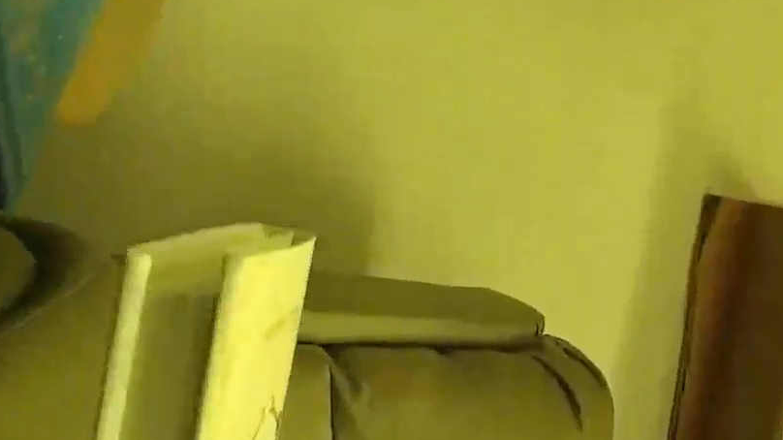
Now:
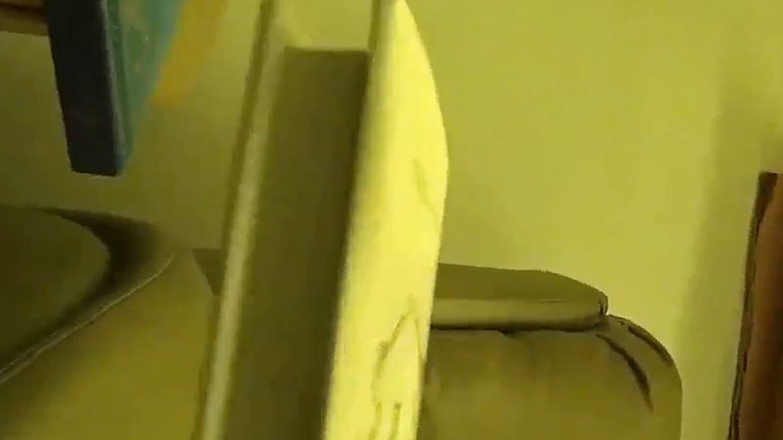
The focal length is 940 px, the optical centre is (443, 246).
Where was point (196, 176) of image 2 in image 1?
[131, 188]
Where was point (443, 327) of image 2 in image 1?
[372, 344]
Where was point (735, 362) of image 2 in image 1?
[673, 384]
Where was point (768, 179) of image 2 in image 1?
[712, 202]
